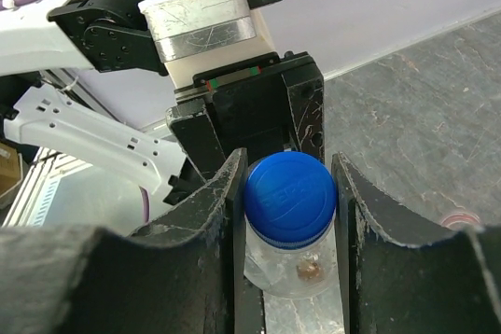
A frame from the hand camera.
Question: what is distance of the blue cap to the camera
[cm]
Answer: Approx. 11.9 centimeters

